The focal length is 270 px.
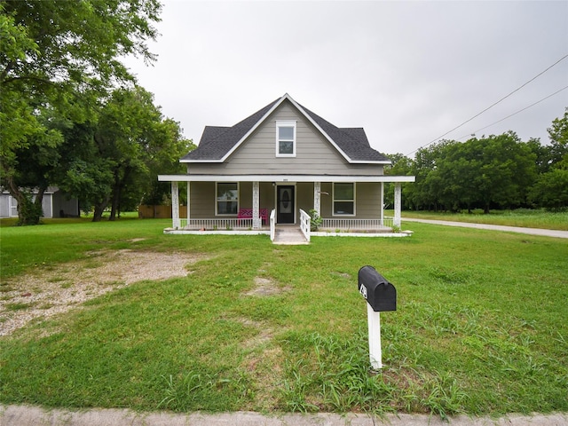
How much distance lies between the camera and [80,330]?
127 inches

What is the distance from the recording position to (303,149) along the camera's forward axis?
13367 millimetres

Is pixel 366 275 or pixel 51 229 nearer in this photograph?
pixel 366 275

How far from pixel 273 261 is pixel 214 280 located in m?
1.94

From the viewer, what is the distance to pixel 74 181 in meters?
20.1

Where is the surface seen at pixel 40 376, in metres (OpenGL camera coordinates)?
(-2.20, -1.48, -2.39)

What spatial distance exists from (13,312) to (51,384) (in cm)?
243

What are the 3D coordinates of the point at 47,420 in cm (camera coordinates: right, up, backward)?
(-177, -155, -199)

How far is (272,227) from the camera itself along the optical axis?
10.1m

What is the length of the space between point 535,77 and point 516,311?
584 inches

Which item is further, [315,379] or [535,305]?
[535,305]

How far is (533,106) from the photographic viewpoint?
17.8 meters

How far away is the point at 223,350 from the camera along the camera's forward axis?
9.07 feet

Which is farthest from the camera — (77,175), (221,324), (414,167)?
(414,167)

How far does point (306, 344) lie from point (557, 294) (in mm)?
4695

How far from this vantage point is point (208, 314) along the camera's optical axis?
3.62 meters

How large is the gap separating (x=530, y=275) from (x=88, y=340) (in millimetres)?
7836

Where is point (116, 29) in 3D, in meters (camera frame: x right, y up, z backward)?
(-4.32, 4.73, -6.84)

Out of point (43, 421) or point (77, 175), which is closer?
point (43, 421)

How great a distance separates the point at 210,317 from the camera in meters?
3.54

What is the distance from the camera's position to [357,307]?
3.85m

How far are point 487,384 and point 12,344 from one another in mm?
4818

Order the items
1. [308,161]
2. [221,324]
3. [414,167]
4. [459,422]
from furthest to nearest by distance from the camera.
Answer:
[414,167]
[308,161]
[221,324]
[459,422]
